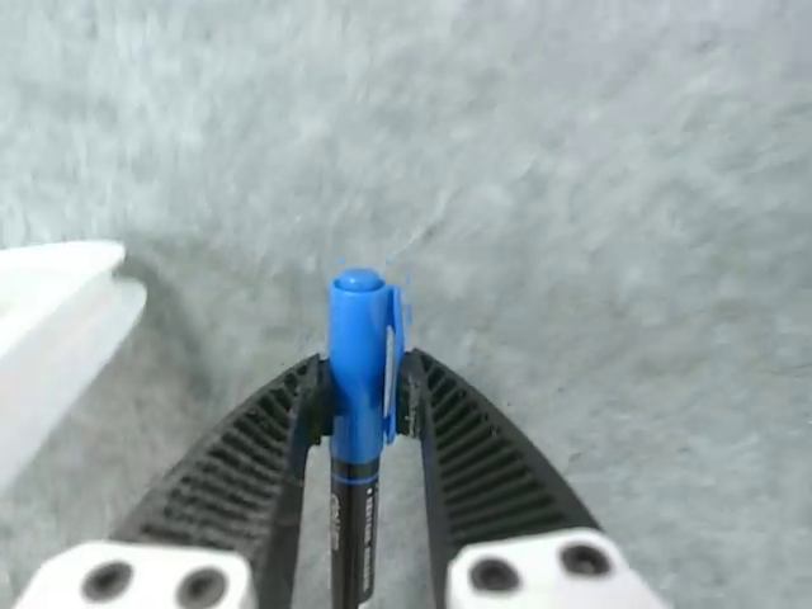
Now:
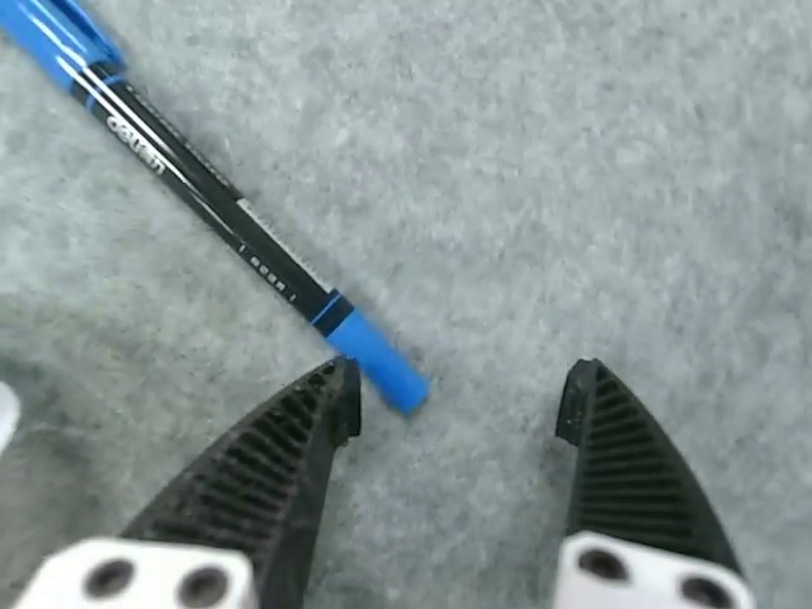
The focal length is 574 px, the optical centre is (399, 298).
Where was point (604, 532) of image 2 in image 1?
on the gripper
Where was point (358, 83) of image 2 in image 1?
out of view
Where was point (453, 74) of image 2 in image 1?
out of view
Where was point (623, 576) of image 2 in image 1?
on the gripper
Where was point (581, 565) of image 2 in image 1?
on the gripper
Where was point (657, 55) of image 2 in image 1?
out of view
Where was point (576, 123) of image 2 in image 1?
out of view
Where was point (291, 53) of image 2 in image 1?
out of view
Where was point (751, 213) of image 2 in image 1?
out of view
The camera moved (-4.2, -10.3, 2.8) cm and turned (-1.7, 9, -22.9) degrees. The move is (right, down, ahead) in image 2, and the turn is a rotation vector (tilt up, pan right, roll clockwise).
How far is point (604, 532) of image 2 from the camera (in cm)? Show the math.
Same point in image 1: it moves with the camera, so can't triangulate
Depth by eye ≈ 8.2 cm
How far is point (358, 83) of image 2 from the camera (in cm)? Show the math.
Same point in image 1: out of view, so can't triangulate
Depth by eye ≈ 12.9 cm
